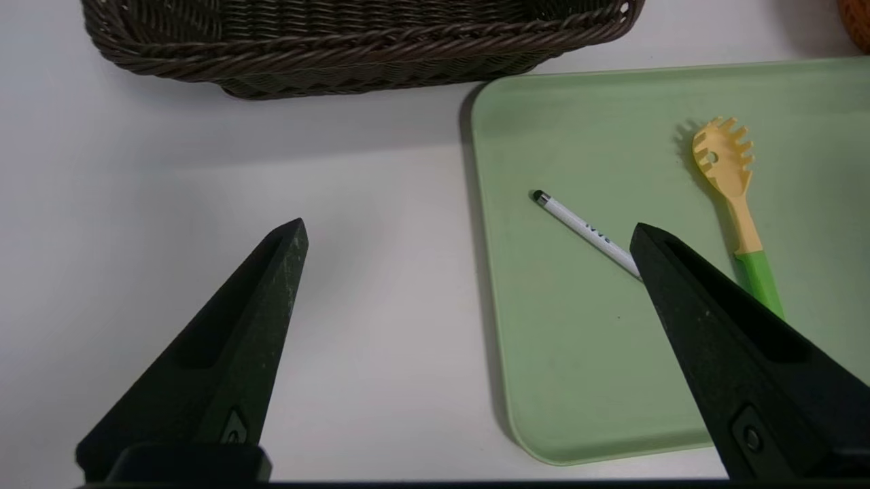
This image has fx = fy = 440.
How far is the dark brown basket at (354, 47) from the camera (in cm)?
23.2
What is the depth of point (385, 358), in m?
0.289
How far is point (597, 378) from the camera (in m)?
0.293
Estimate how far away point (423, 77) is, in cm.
31.0
